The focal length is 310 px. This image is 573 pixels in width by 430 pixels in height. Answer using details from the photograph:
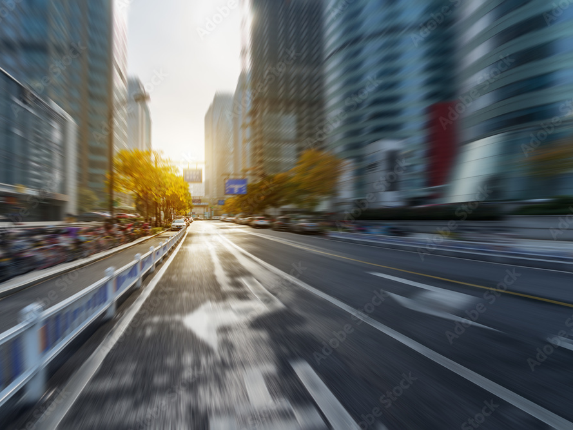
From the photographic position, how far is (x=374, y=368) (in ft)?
10.5

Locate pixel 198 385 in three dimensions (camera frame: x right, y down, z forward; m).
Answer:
(-0.81, 1.59, 2.96)

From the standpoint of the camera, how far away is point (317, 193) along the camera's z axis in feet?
144

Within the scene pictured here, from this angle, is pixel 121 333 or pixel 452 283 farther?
pixel 452 283

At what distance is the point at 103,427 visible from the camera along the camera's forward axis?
2.38 metres

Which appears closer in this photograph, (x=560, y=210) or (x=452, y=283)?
(x=452, y=283)

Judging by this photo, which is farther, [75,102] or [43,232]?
[75,102]

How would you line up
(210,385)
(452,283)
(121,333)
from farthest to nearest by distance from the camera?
1. (452,283)
2. (121,333)
3. (210,385)

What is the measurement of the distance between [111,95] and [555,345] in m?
23.6

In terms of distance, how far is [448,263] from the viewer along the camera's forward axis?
11407 millimetres

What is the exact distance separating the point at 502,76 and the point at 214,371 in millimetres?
36771

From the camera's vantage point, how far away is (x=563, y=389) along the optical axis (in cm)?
275

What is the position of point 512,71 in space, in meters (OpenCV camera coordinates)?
(21.10, -13.41, 28.29)

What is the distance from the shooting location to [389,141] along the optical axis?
54.6 m

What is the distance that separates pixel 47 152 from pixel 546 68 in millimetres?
54190

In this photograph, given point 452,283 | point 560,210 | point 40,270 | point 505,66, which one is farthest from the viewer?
point 505,66

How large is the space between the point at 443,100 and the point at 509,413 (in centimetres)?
5967

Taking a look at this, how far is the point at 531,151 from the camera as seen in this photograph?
79.8 feet

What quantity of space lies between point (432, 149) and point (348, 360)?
4586 cm

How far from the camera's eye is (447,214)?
23.5 meters

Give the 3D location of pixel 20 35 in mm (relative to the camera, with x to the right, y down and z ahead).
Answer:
(-34437, -23291, 42220)

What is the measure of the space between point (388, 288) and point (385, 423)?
4.83 meters

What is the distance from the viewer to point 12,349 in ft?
8.72
